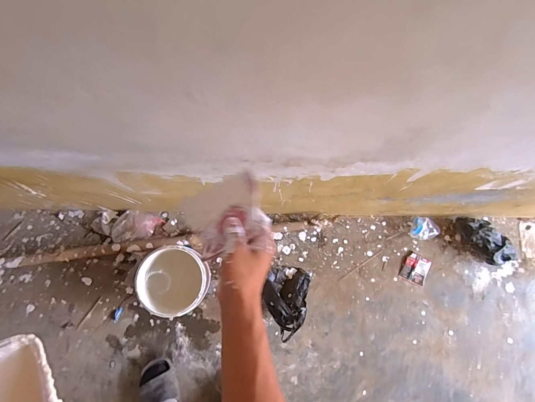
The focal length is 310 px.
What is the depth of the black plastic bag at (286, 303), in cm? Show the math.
Opposite edges: (292, 267), (283, 342)
Real size ≈ 24.0 cm
Apparent size = √((292 - 283)² + (342 - 267)²) = 76 px
Depth = focal length × real size / apparent size = 310 × 24.0 / 76 = 97.9 cm
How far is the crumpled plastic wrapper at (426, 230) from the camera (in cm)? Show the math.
Opposite edges: (409, 232), (440, 232)
Real size ≈ 10.6 cm
Apparent size = 440 - 409 = 31 px
Depth = focal length × real size / apparent size = 310 × 10.6 / 31 = 106.0 cm
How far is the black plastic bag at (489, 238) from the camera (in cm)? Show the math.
Opposite edges: (459, 217), (509, 261)
Real size ≈ 22.6 cm
Apparent size = √((509 - 459)² + (261 - 217)²) = 67 px
Depth = focal length × real size / apparent size = 310 × 22.6 / 67 = 104.6 cm
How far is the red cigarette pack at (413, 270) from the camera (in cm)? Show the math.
Opposite edges: (419, 255), (409, 281)
Real size ≈ 9.8 cm
Apparent size = √((419 - 409)² + (281 - 255)²) = 28 px
Depth = focal length × real size / apparent size = 310 × 9.8 / 28 = 108.5 cm
